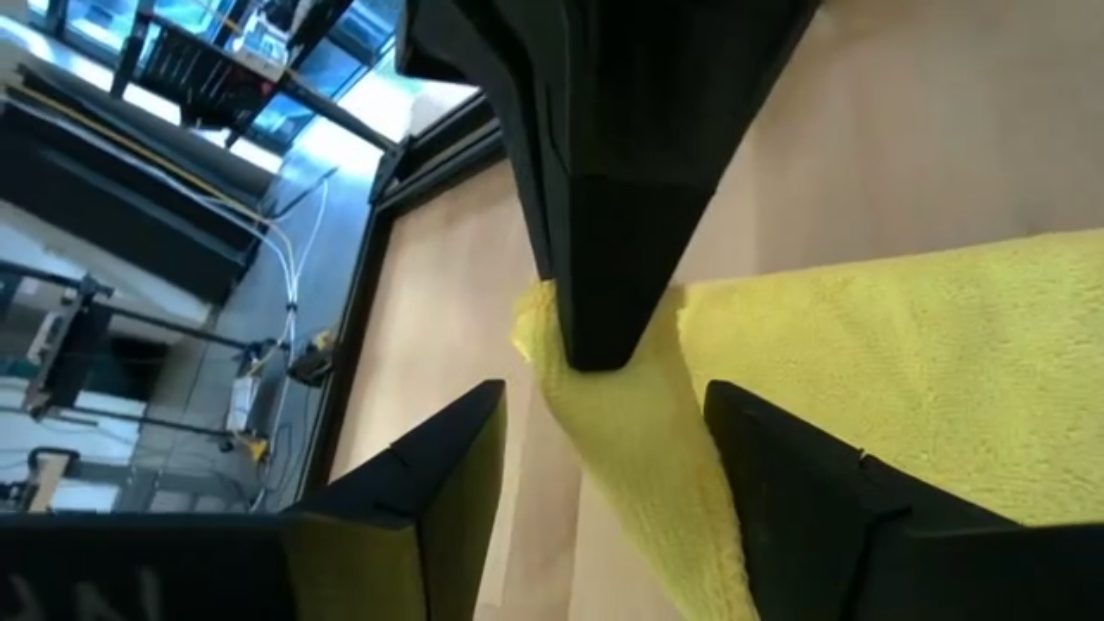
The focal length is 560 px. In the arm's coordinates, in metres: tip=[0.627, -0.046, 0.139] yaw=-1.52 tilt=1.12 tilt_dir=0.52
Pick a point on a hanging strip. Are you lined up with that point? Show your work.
Hanging strip: at (647, 466)
Going straight down, the gripper lands at: (608, 413)
Offset right in the picture ≈ 0.004 m
Offset up in the picture ≈ -0.010 m
Picture right, in the arm's axes = (cos(yaw), sin(yaw)) = (cos(-1.52), sin(-1.52)) = (0.051, -0.999)
Picture up, in the arm's axes = (-sin(yaw), cos(yaw)) = (0.999, 0.051)
Move = offset right × picture right + offset up × picture up = 0.004 × (0.051, -0.999) + (-0.010) × (0.999, 0.051) = (-0.010, -0.005) m
Target = tip + move = (0.627, -0.046) + (-0.010, -0.005) = (0.617, -0.051) m
Length of the move = √((-0.010)² + (-0.005)²) = 0.011 m
Lined up (within 0.02 m)? 0.011 < 0.02, so yes
